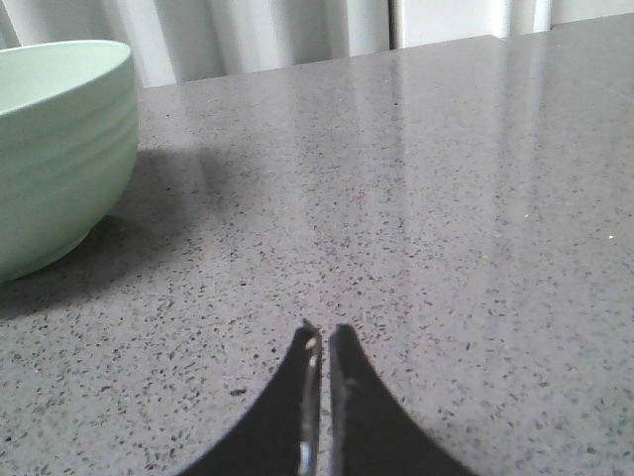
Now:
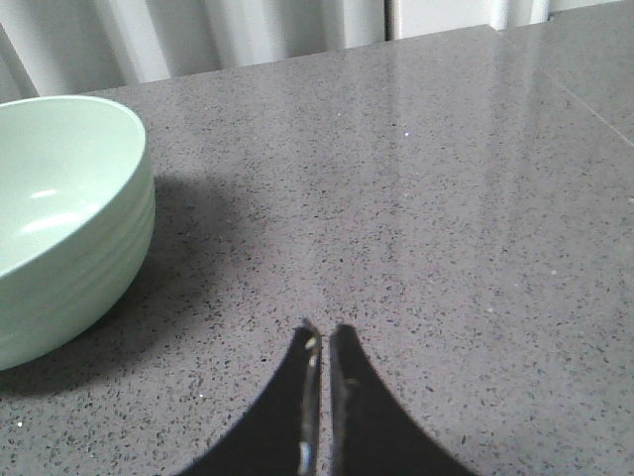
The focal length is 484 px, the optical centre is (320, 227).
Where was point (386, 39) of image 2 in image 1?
[390, 48]
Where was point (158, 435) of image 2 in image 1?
[116, 351]
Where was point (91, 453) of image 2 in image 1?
[37, 369]
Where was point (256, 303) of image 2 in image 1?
[239, 240]
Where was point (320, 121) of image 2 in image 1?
[321, 105]
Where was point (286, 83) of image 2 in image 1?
[290, 81]
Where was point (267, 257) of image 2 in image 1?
[257, 203]
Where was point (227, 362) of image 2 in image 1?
[202, 287]
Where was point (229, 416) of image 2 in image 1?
[198, 332]
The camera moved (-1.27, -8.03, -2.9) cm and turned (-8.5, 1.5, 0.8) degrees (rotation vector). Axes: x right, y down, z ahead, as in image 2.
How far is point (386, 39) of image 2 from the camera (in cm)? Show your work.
In image 1: (390, 48)
Lens distortion: small
With the camera's turn undone = (390, 48) rotated by (8.5, -1.5, -0.8) degrees = (378, -39)
Shift in y = -39 - 39 = -78 px
Pixels from centre = -39 - 227 = -266 px
Depth = (focal length · move down - pixels from centre · move ahead) / shift = (484 · (-8.03) - (-266) · (-2.9)) / (-78) = (-3886.52 - 771.4) / (-78) = -4657.92 / (-78) = 59.7 cm
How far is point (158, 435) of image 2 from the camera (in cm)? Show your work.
In image 1: (116, 351)
Lens distortion: small
With the camera's turn undone = (116, 351) rotated by (8.5, -1.5, -0.8) degrees = (108, 281)
Shift in y = 281 - 435 = -154 px
Pixels from centre = 281 - 227 = 54 px
Depth = (focal length · move down - pixels from centre · move ahead) / shift = (484 · (-8.03) - 54 · (-2.9)) / (-154) = (-3886.52 - (-156.6)) / (-154) = -3729.92 / (-154) = 24.2 cm
